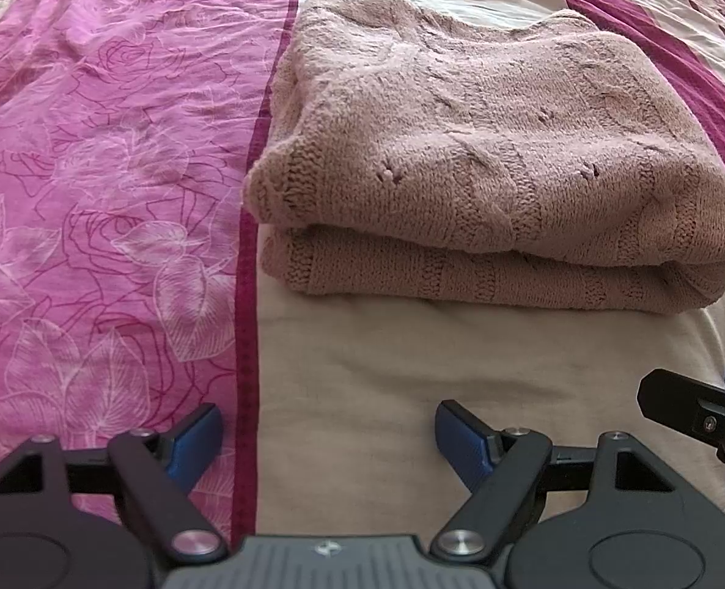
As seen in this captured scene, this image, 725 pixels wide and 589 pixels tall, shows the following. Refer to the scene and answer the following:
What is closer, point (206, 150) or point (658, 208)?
point (658, 208)

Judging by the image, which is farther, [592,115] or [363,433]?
[592,115]

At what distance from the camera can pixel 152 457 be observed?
3.21 inches

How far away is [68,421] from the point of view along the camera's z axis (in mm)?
142

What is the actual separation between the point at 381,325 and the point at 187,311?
7.7 centimetres

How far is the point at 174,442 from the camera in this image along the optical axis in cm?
10.0

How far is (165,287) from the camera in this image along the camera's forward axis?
6.99 inches

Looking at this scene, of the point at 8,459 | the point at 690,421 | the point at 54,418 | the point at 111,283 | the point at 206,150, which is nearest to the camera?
the point at 8,459

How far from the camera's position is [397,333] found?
0.17 metres

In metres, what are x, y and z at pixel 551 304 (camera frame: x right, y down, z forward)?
(0.079, 0.004, 0.180)

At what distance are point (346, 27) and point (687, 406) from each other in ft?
0.77

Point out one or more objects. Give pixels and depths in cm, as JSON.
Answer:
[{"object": "dusty-pink knitted sweater", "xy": [493, 170], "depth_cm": 15.2}, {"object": "bedspread", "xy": [35, 218], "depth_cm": 19.2}]

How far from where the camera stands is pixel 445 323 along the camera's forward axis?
7.01 inches

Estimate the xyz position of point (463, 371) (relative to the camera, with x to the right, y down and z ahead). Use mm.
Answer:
(38, 29, 168)

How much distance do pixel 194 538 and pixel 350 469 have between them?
3.68 inches

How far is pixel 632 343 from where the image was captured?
0.18 meters

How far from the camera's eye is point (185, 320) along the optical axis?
0.17 m

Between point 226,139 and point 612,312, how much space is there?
0.22m
